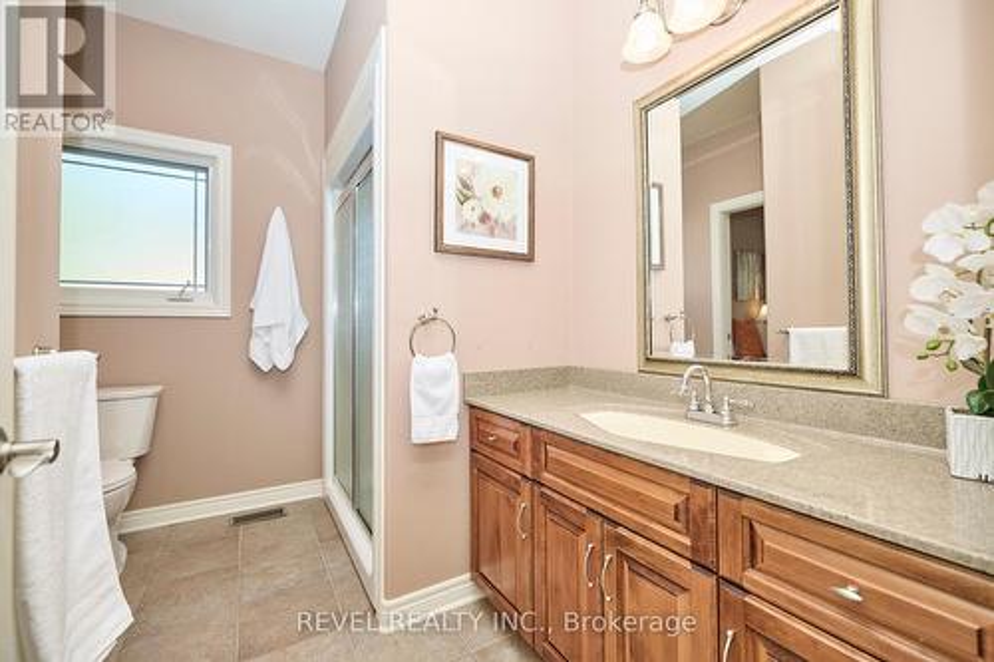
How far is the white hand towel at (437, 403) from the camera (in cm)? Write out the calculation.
Endpoints: (433, 355), (433, 443)
Physical span ≈ 32.5 cm
Apparent span = 443 - 355 = 88 px
Focal length ≈ 420 px
Distance = focal length × physical span / apparent span = 420 × 32.5 / 88 = 155.1 cm
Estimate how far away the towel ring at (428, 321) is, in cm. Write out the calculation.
Endpoints: (437, 308), (411, 356)
Physical span ≈ 20.7 cm
Apparent span = √((437 - 411)² + (356 - 308)²) = 55 px
Distance = focal length × physical span / apparent span = 420 × 20.7 / 55 = 158.1 cm
